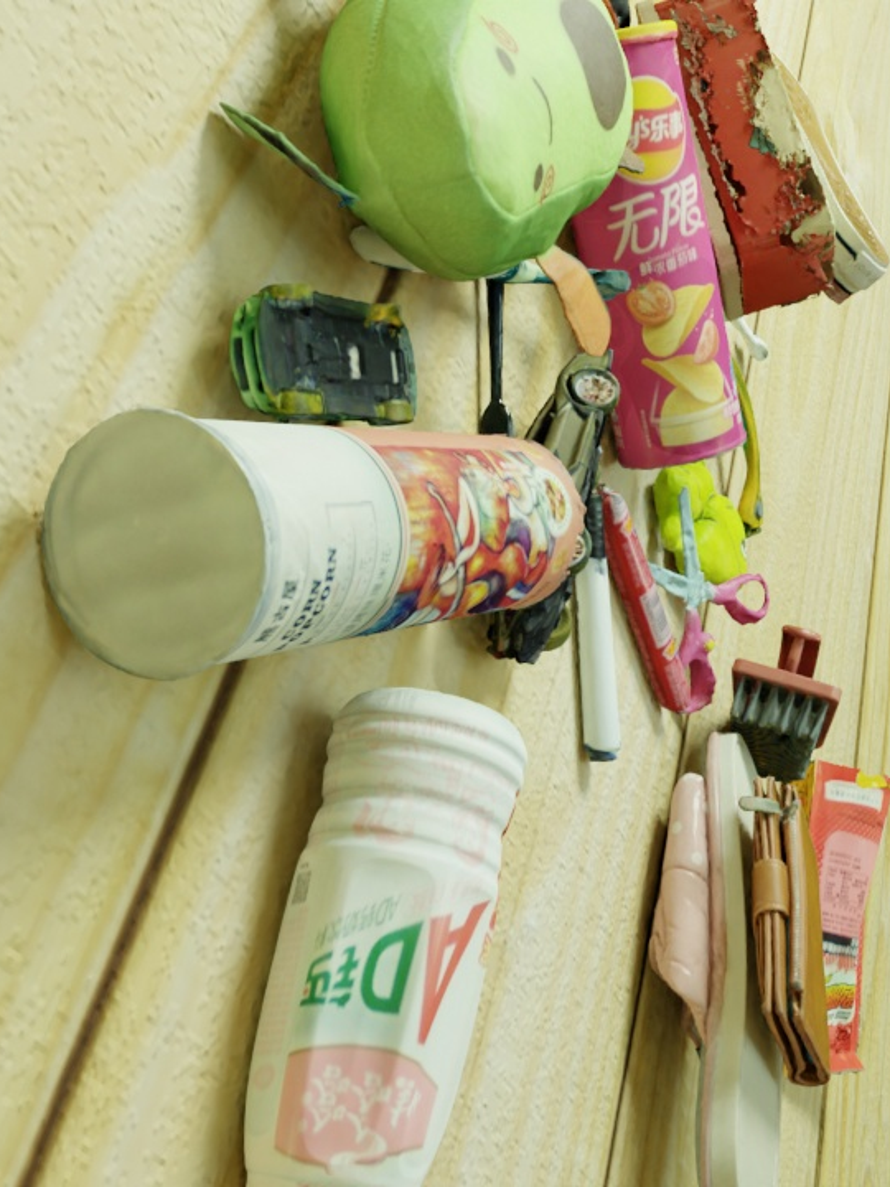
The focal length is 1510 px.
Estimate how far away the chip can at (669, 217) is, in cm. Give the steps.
Edges: (621, 28), (697, 461)
True size across the view ≈ 22.2 cm
Size in pixels = √((697 − 621)² + (461 − 28)²) = 440 px
Distance = focal length × true size / size in pixels = 1510 × 22.2 / 440 = 76.2 cm
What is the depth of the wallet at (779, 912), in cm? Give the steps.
Edges: (771, 777), (803, 1086)
True size across the view ≈ 16.0 cm
Size in pixels = √((803 − 771)² + (1086 − 777)²) = 311 px
Distance = focal length × true size / size in pixels = 1510 × 16.0 / 311 = 77.7 cm
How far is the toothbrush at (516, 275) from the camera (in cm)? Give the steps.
Edges: (349, 240), (629, 289)
True size across the view ≈ 12.1 cm
Size in pixels = √((629 − 349)² + (289 − 240)²) = 284 px
Distance = focal length × true size / size in pixels = 1510 × 12.1 / 284 = 64.3 cm
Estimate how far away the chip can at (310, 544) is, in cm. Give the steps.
Edges: (40, 544), (584, 544)
True size across the view ≈ 17.7 cm
Size in pixels = 584 − 40 = 544 px
Distance = focal length × true size / size in pixels = 1510 × 17.7 / 544 = 49.1 cm
